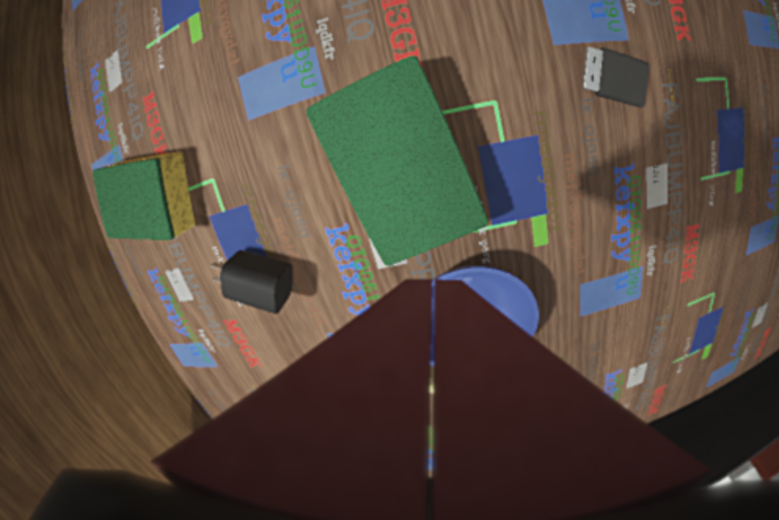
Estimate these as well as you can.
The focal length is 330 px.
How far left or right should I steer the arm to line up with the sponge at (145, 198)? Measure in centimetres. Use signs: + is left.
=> +22.3
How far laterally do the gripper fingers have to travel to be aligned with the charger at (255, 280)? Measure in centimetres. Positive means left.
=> +12.6
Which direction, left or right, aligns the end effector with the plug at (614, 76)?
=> right
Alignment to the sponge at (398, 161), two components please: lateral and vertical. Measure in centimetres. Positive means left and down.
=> (+2.1, -2.4)
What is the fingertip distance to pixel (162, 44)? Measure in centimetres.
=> 28.9
